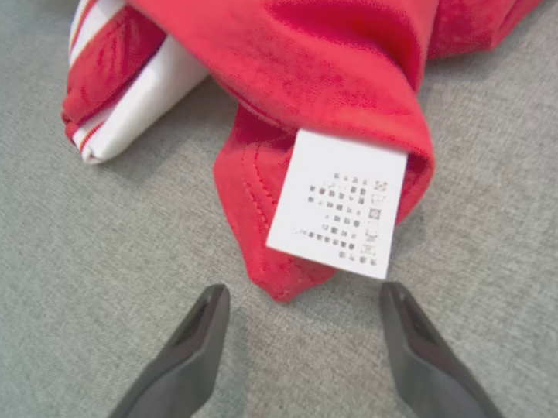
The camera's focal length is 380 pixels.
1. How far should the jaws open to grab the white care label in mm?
approximately 27 mm
